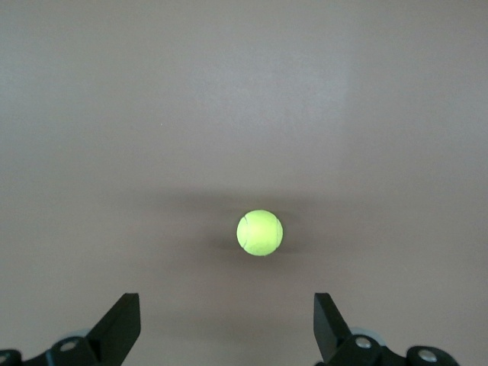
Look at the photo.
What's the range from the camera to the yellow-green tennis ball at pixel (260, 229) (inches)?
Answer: 16.2 in.
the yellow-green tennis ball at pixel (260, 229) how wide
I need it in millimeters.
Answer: I'd put it at 65 mm.
